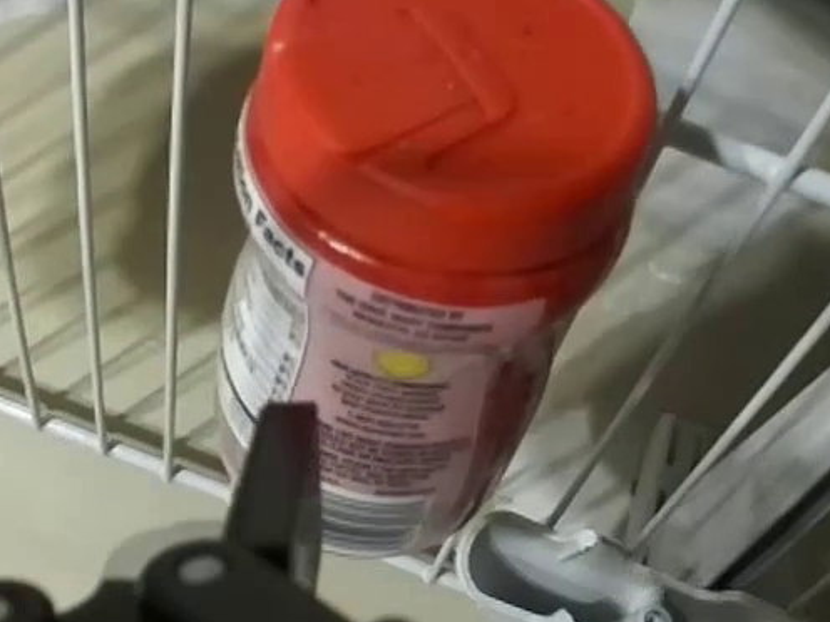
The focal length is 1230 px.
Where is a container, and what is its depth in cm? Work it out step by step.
Position in the image: (449, 111)
Edge pixels: (238, 197), (590, 293)
Span in pixels = sqrt((590 - 238)**2 + (293 - 197)**2) = 365 px
Real span ~ 6.0 cm
Distance from the camera = focal length * real span / span in pixels = 1230 * 6.0 / 365 = 20.2 cm
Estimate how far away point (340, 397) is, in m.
0.220
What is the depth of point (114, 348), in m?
0.497
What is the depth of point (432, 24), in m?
0.198
